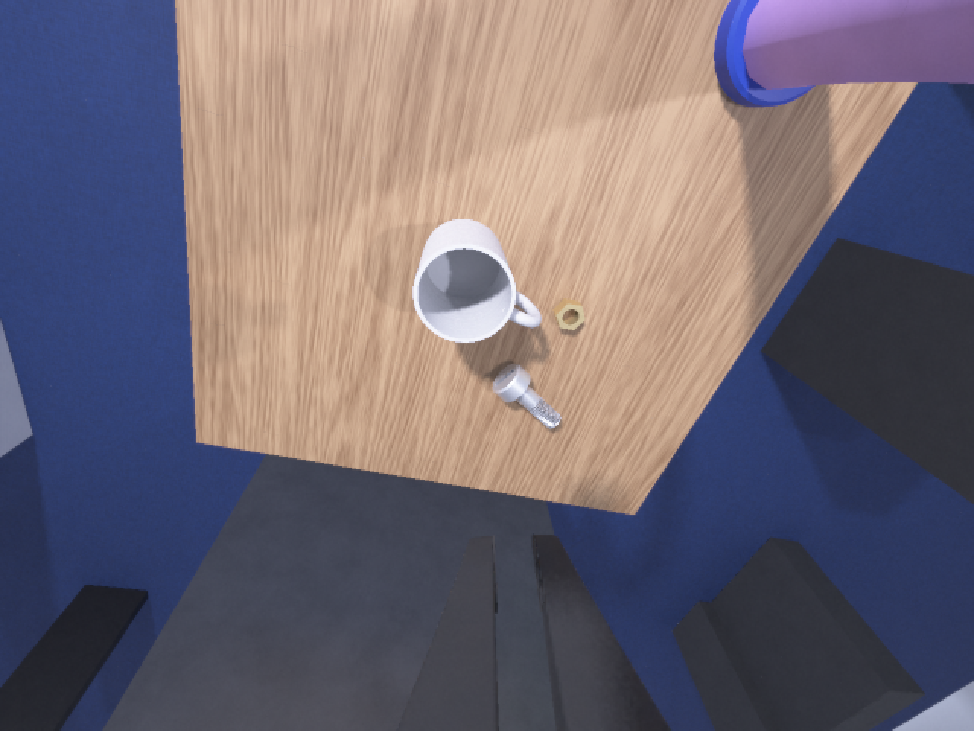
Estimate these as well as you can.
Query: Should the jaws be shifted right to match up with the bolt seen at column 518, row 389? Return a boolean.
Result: True
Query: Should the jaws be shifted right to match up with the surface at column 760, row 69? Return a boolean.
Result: True
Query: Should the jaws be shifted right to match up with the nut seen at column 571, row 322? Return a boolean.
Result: True
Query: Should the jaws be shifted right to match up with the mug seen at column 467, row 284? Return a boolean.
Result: False
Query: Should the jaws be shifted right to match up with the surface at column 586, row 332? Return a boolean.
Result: True
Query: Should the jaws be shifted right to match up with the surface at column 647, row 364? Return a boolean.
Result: True
